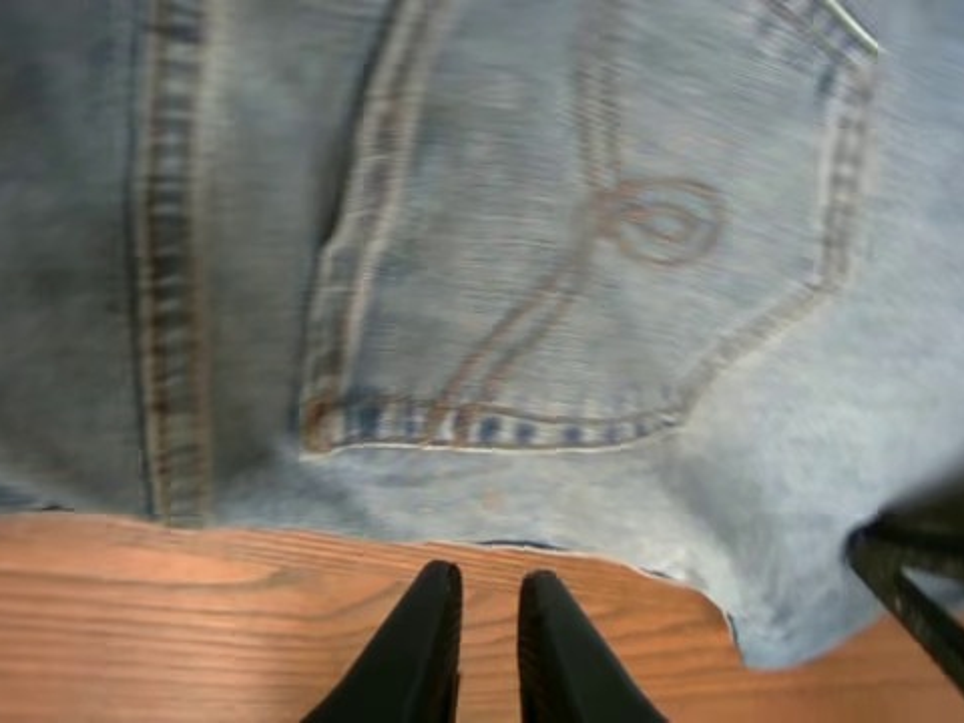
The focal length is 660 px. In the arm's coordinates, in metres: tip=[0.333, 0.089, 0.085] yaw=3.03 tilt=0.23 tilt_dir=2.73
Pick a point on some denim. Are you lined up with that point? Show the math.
Denim: at (623, 280)
Where the gripper would land: (414, 312)
Offset right in the image ≈ 0.060 m
Offset up in the image ≈ 0.005 m
Image right, in the arm's axes = (cos(yaw), sin(yaw)) = (cos(3.03), sin(3.03)) = (-0.994, 0.111)
Image up, in the arm's axes = (-sin(yaw), cos(yaw)) = (-0.111, -0.994)
Move = offset right * image right + offset up * image up = 0.060 * (-0.994, 0.111) + 0.005 * (-0.111, -0.994) = (-0.060, 0.002) m
Goal = tip + move = (0.333, 0.089) + (-0.060, 0.002) = (0.273, 0.091) m
Length of the move = sqrt((-0.060)^2 + 0.002^2) = 0.060 m
Lined up (within 0.02 m)? 0.060 >= 0.02, so no
